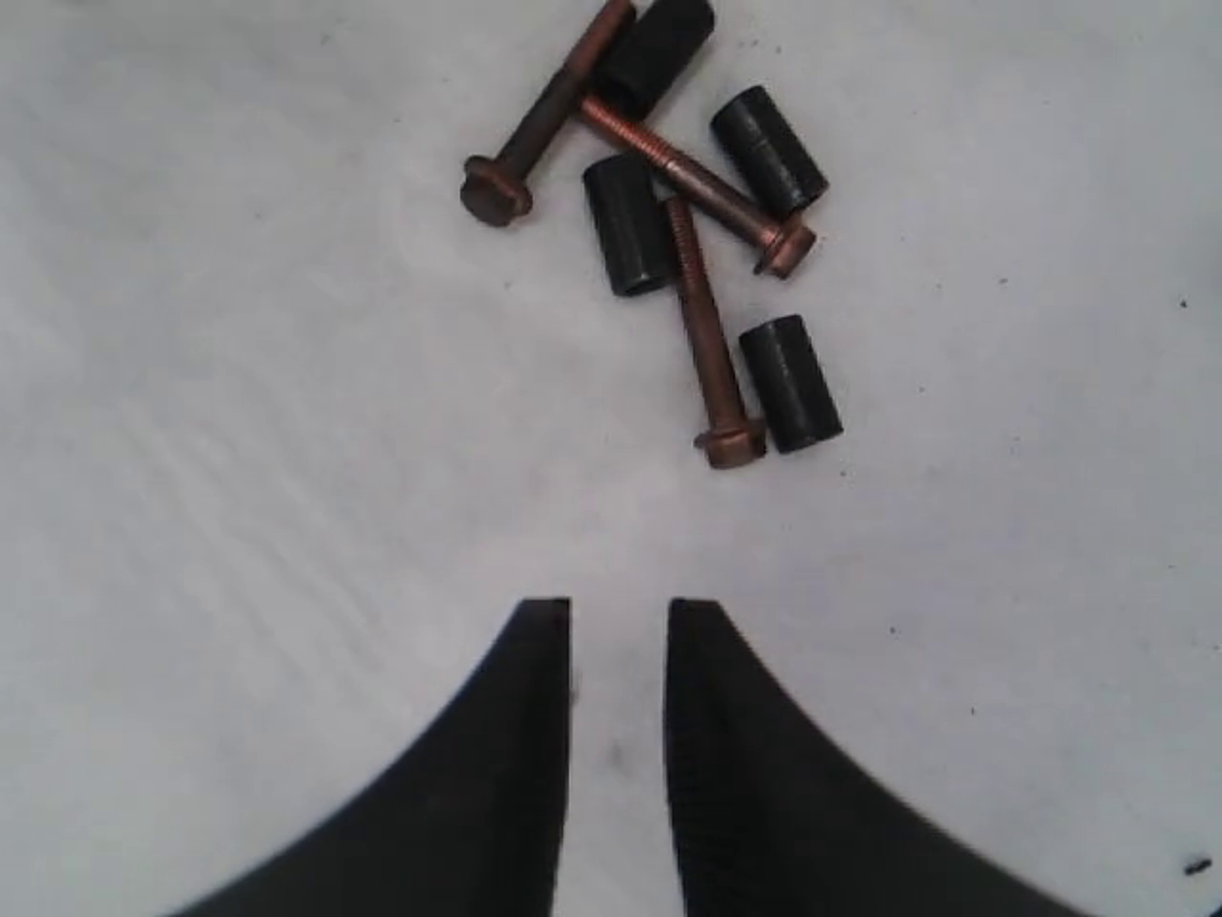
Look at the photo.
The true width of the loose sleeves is 2 centimetres.
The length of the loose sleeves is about 3 centimetres.
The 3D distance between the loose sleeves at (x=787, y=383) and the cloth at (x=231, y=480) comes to 14 centimetres.
